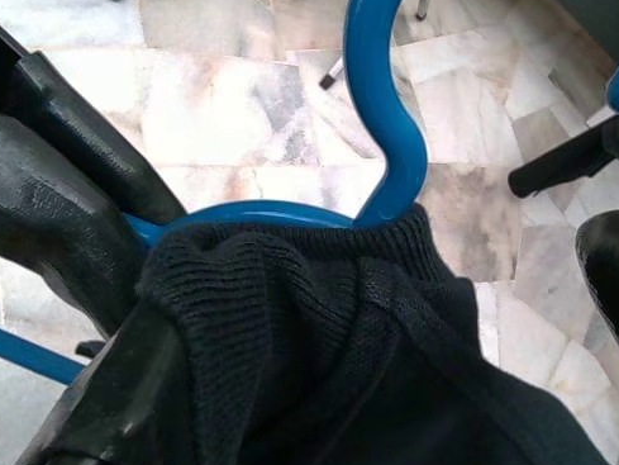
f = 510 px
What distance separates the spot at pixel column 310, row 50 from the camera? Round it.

1.20 m

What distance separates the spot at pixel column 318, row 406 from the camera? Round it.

0.09 m

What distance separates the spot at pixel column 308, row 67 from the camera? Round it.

1.18 m

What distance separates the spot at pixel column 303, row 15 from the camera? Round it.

1.24 m

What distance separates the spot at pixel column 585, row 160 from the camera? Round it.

1.05 m

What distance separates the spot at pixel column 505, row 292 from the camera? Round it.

1.14 m

